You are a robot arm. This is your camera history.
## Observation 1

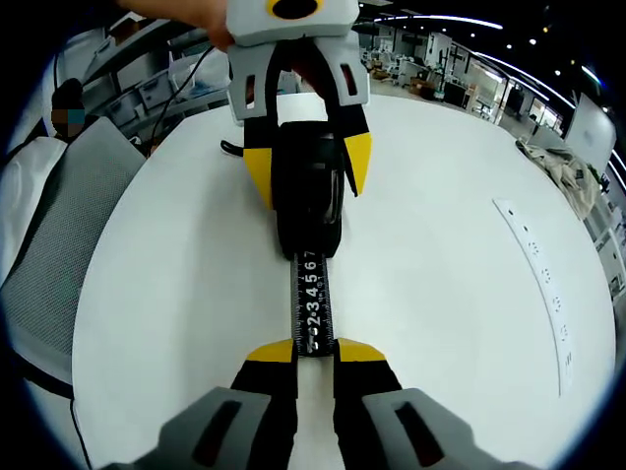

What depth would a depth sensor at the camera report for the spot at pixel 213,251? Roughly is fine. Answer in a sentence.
The camera sees the spot at pixel 213,251 at a depth of 17 cm.
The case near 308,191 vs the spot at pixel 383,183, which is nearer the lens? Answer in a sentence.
The case near 308,191 and the spot at pixel 383,183 differ in depth, and the closer of them is the case near 308,191.
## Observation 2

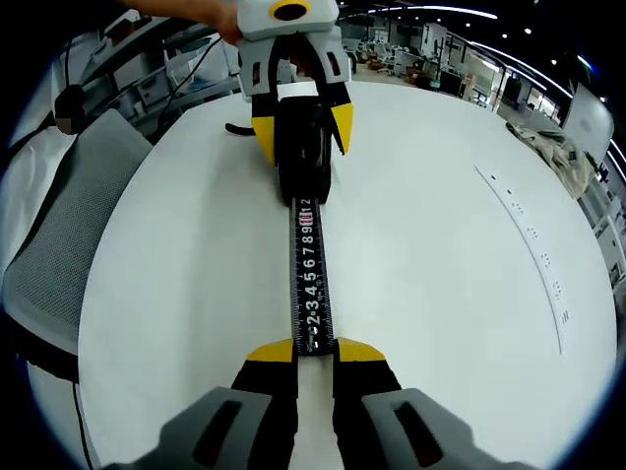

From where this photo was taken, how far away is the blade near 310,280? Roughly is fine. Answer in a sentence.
Measured from the camera, the blade near 310,280 is 13 cm away.
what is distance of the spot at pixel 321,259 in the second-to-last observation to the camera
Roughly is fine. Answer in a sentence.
As far as I can tell, the spot at pixel 321,259 in the second-to-last observation is 14 cm from the camera.
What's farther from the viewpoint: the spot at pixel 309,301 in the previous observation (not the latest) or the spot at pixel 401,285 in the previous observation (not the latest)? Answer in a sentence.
Checking the spot at pixel 309,301 in the previous observation (not the latest) against the spot at pixel 401,285 in the previous observation (not the latest), the farther from the camera turns out to be the spot at pixel 401,285 in the previous observation (not the latest).
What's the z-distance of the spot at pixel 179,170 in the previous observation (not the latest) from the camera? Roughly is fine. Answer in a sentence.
The range from the camera to the spot at pixel 179,170 in the previous observation (not the latest) is 26 cm.
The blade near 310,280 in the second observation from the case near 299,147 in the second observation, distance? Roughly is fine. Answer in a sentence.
The straight-line distance between the blade near 310,280 in the second observation and the case near 299,147 in the second observation is 10 cm.
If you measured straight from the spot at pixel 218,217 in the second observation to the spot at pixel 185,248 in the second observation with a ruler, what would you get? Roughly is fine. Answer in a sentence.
The spot at pixel 185,248 in the second observation lies at a distance from the spot at pixel 218,217 in the second observation of about 4 cm.
